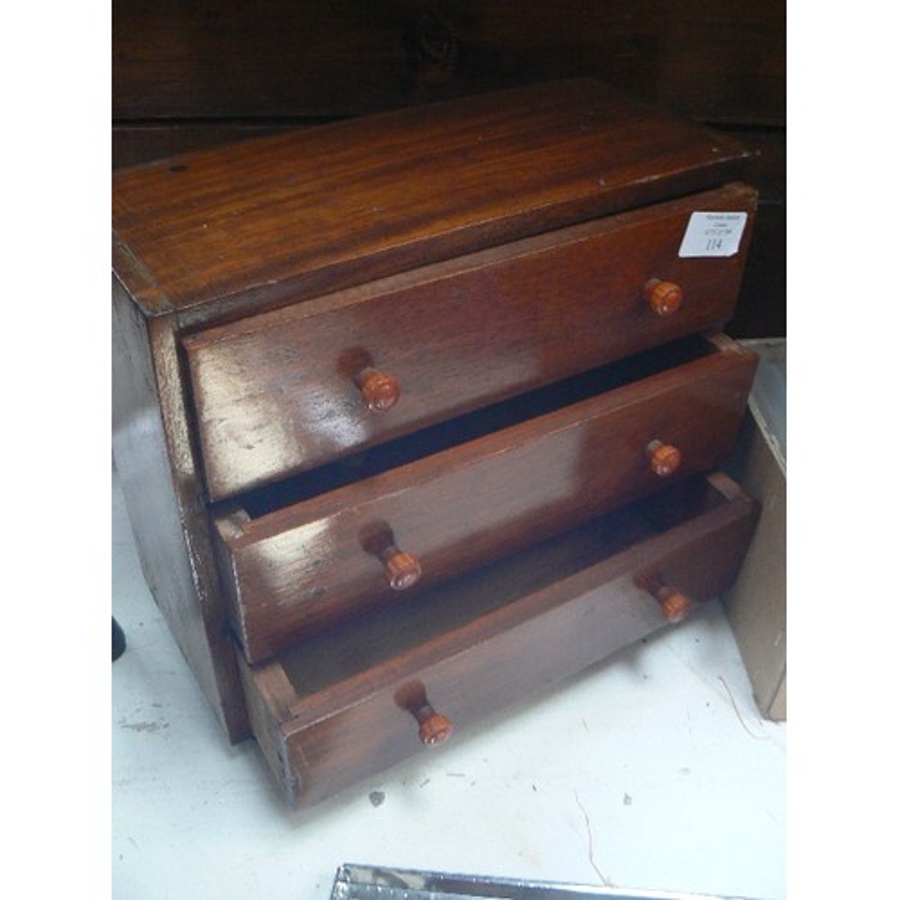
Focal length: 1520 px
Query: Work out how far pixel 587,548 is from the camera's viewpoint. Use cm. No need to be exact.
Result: 92 cm.
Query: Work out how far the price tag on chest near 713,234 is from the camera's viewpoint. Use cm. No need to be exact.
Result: 81 cm.
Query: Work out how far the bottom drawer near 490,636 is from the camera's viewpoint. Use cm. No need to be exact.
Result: 80 cm.
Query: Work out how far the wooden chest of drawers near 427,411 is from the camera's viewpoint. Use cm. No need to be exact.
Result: 77 cm.
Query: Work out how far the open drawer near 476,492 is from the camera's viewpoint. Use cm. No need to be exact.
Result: 78 cm.
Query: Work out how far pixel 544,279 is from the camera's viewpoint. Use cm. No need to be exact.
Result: 76 cm.
